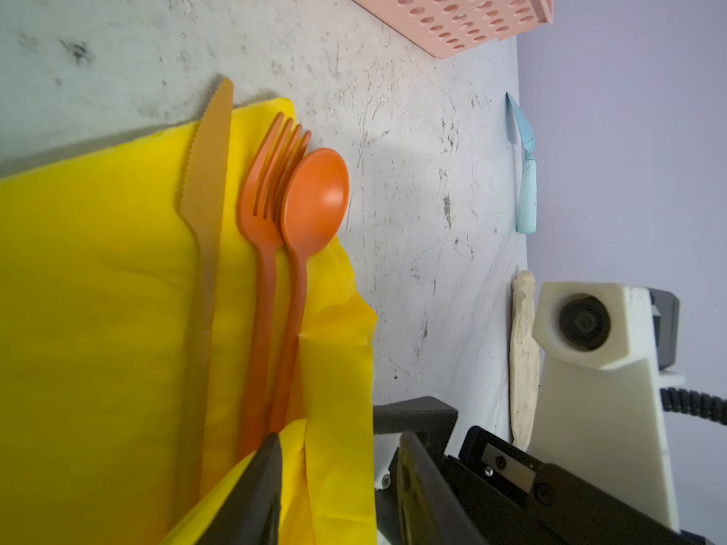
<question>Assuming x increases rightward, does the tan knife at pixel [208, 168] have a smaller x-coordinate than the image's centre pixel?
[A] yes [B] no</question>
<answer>[A]</answer>
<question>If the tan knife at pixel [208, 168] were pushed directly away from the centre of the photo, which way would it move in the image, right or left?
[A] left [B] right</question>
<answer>[A]</answer>
